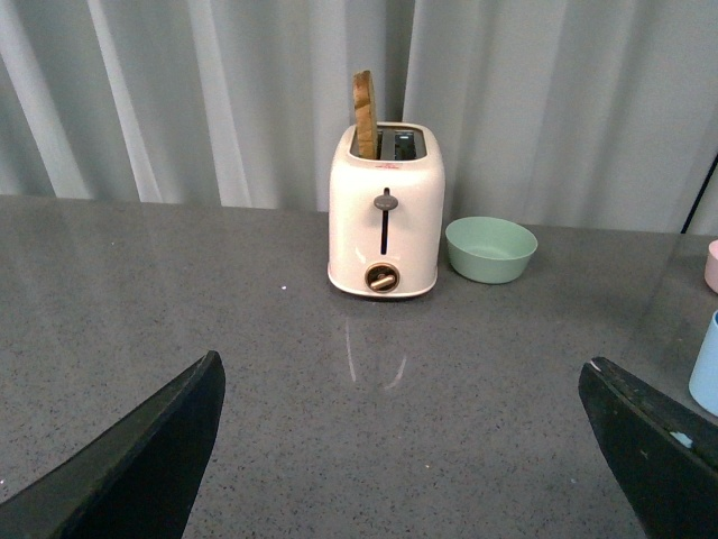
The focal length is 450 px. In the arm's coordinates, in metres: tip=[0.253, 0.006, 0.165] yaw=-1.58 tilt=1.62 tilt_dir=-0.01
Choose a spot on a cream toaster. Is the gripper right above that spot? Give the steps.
Cream toaster: pixel (385, 199)
Where the gripper would land: below the picture
Error right in the picture: about 0.021 m
Error up in the picture: about 0.355 m
Picture right, in the arm's axes = (cos(yaw), sin(yaw)) = (cos(-1.58), sin(-1.58)) = (-0.009, -1.000)
Picture up, in the arm's axes = (-sin(yaw), cos(yaw)) = (1.000, -0.009)
Move = error right * picture right + error up * picture up = 0.021 * (-0.009, -1.000) + 0.355 * (1.000, -0.009) = (0.355, -0.024) m
Goal = tip + move = (0.253, 0.006) + (0.355, -0.024) = (0.608, -0.018) m
Distance to move = sqrt(0.355^2 + (-0.024)^2) = 0.356 m
Lined up (within 0.02 m)? 0.356 >= 0.02, so no
